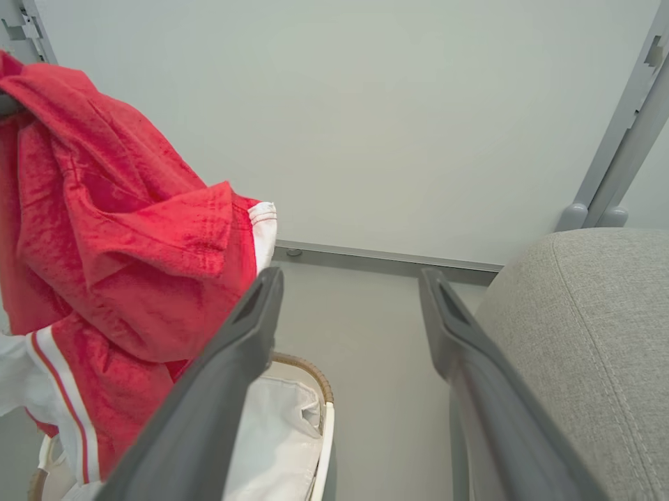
How far from the camera would you say the point at (383, 147) is? Answer in centimeters. Format: JSON

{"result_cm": 60.8}

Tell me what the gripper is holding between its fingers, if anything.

Nothing; the jaws are open

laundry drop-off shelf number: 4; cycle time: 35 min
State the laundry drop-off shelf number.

The laundry drop-off shelf number is 4.

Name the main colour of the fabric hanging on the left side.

Red

Would you say the point at (410, 306) or the seat at (659, 333) is farther from the camera? Format: JSON

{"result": "point at (410, 306)"}

Who's farther from the camera here, the clothing at (115, 229) or the point at (321, 94)? Format: JSON

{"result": "point at (321, 94)"}

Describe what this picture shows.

An open grey gripper points toward a pale partition, with red and white clothing hanging over a fabric-lined basket on the left and a grey upholstered piece on the right.

